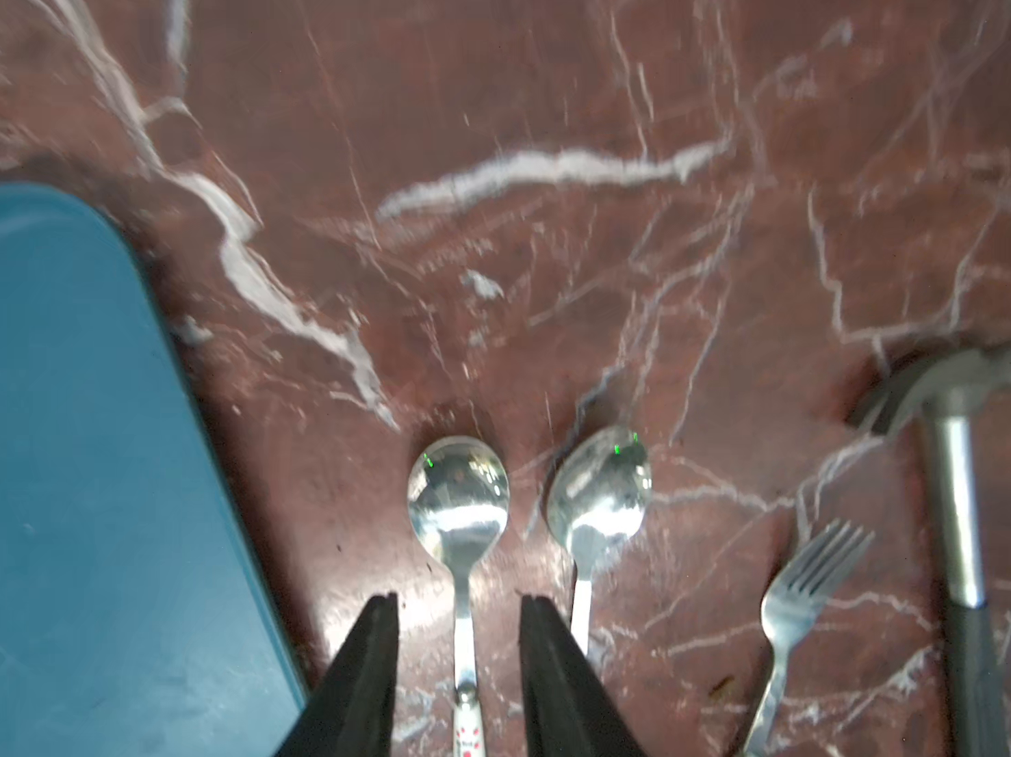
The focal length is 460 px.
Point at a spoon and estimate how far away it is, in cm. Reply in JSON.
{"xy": [597, 505], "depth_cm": 16.0}
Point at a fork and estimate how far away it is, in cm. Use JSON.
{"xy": [806, 581], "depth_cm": 18.3}
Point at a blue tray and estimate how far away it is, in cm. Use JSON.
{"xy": [44, 624], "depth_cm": 16.4}
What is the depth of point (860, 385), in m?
0.182
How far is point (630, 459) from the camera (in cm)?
15.8
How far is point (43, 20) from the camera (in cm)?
15.7
